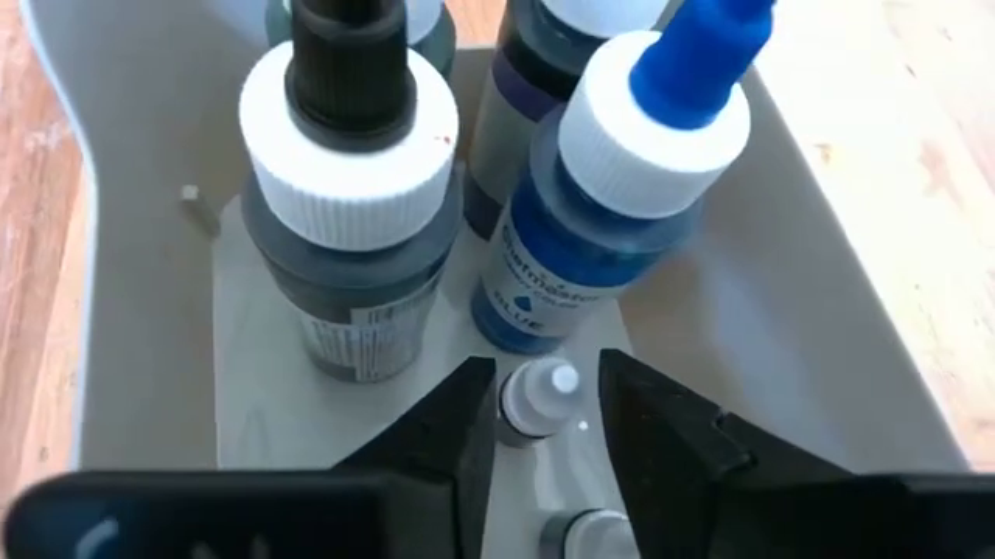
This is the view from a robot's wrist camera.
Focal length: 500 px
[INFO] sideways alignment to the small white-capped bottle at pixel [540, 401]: left 0.1 centimeters
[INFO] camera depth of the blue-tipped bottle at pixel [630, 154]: 7.4 centimeters
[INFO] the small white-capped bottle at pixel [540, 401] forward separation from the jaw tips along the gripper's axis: 0.6 centimeters
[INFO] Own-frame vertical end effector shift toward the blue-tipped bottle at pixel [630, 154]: up
